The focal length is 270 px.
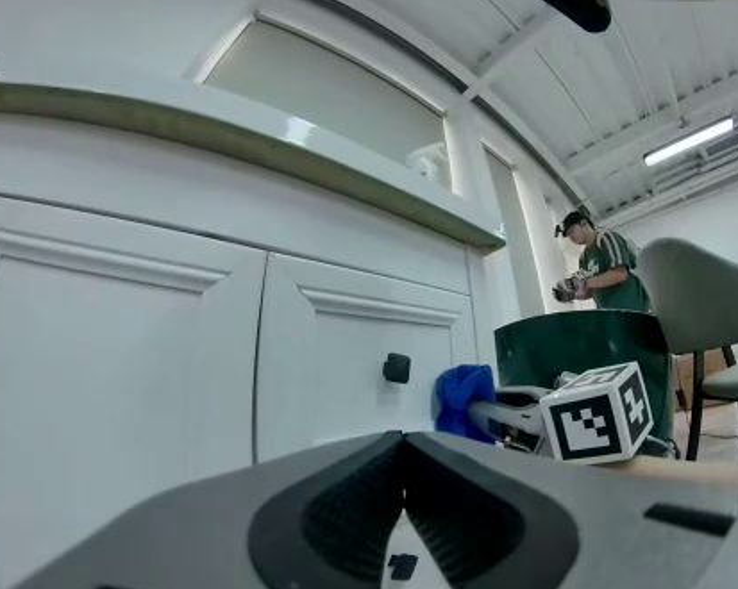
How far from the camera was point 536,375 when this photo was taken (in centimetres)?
73.9

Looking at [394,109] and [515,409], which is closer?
[515,409]

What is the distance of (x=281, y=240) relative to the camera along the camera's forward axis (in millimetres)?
261

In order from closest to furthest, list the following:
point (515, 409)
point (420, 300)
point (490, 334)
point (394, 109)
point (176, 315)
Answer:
point (176, 315) < point (515, 409) < point (420, 300) < point (490, 334) < point (394, 109)

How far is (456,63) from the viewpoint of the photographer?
1.654 metres

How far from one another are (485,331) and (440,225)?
17.5 cm

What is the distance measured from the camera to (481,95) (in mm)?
1875

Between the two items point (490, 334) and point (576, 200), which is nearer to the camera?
point (490, 334)

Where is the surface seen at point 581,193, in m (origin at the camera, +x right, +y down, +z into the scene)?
(2.771, -1.377, 2.818)

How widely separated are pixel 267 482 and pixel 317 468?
0.053 ft

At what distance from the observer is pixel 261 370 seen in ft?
0.715

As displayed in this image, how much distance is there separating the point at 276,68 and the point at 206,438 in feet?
5.470

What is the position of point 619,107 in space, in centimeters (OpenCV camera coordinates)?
(244.3, -193.8, 172.2)

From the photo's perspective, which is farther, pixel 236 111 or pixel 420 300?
pixel 420 300

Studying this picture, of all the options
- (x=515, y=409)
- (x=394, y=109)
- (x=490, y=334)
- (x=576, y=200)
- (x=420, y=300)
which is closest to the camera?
(x=515, y=409)

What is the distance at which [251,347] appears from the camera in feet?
0.719

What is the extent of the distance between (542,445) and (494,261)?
4.463 feet

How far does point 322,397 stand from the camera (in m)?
0.241

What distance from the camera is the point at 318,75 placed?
1.314 meters

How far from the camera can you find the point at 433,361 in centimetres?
32.3

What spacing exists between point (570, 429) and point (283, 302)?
27.2 centimetres

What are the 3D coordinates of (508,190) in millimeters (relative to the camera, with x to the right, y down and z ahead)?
(1290, -1001, 2246)

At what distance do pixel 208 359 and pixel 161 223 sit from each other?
0.123 metres
